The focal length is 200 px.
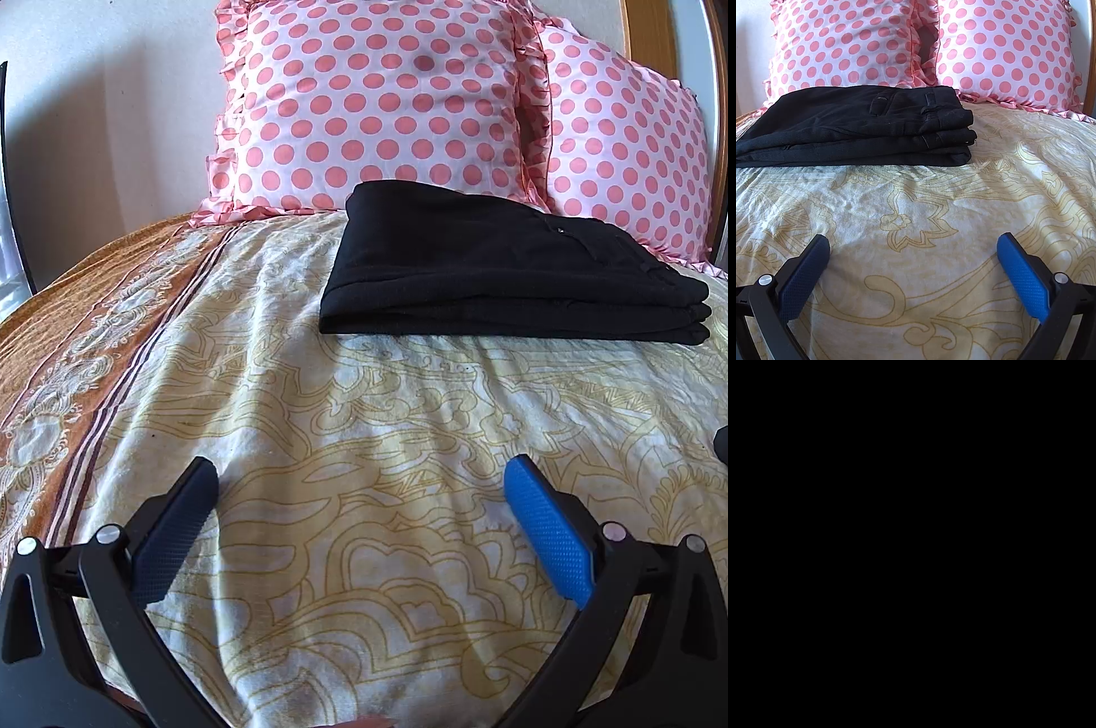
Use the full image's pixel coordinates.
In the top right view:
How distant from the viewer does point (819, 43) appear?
14.53 inches

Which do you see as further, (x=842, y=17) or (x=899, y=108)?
(x=842, y=17)

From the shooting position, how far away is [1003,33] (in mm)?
324

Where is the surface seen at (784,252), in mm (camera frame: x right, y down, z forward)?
(-84, 46, 103)

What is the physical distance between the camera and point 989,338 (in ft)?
0.21

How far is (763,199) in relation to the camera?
0.14 m

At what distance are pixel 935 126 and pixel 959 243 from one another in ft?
0.36

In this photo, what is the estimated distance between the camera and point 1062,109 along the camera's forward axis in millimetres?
387

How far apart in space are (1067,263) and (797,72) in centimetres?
58.6

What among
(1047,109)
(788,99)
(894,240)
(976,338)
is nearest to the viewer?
(976,338)

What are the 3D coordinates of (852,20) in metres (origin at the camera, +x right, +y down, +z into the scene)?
(-0.151, -0.386, 0.355)

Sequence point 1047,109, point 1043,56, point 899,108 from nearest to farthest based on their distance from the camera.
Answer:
point 899,108
point 1043,56
point 1047,109

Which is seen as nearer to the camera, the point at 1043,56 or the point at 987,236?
the point at 987,236

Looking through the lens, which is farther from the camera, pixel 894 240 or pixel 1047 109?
pixel 1047 109

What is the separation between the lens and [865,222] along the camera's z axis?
130mm

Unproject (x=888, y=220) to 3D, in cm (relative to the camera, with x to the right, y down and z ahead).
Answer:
(-1.9, 2.7, 13.2)

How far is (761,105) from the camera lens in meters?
0.57

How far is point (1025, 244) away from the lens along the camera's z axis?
0.358 feet

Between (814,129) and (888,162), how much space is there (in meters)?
0.08

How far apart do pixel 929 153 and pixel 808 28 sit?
1.641ft

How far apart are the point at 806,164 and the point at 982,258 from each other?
0.18 meters

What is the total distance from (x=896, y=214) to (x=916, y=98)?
199mm

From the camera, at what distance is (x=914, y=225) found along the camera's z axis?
128 mm
